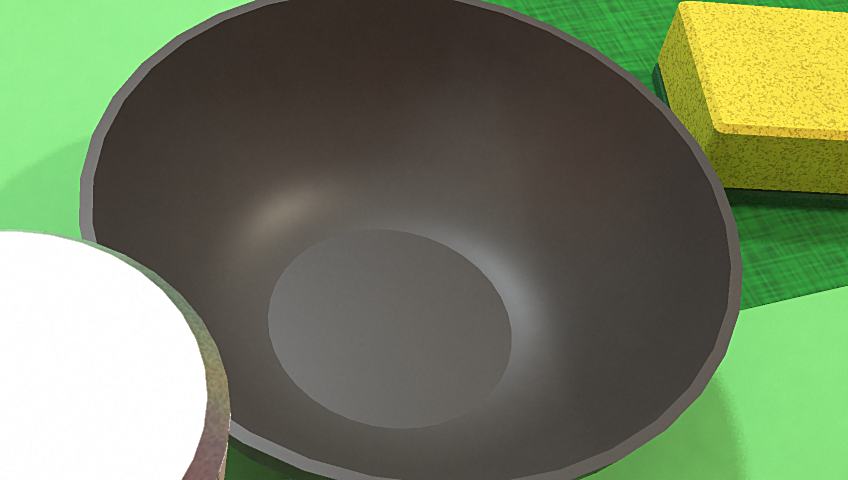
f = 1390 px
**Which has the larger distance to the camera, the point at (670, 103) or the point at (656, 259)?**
The point at (670, 103).

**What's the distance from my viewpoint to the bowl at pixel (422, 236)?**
393 millimeters.

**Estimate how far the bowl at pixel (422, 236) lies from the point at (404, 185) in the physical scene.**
16 millimeters.

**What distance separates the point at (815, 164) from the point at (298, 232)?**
156 millimeters.

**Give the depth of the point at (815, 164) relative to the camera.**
415 millimeters.

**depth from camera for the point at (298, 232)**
385 millimeters.

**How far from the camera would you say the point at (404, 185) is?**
399 millimeters.

